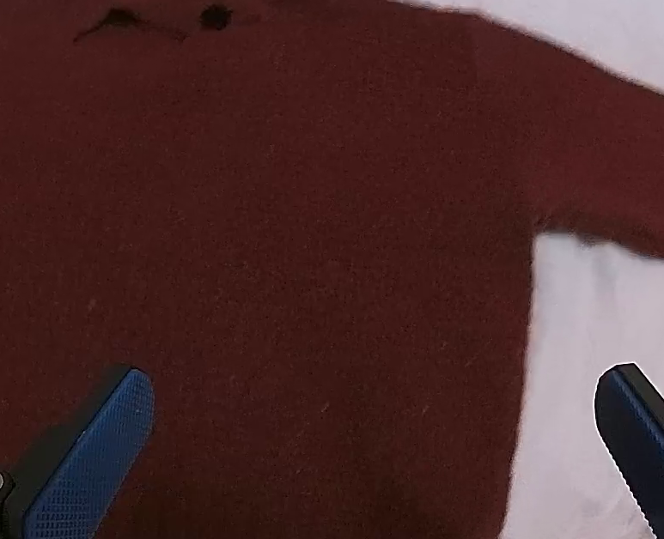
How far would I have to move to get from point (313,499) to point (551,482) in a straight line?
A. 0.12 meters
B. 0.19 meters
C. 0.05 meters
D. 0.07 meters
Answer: A.
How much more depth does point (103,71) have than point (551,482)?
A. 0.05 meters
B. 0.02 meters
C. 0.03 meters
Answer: A.
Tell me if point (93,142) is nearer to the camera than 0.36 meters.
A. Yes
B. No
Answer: A.
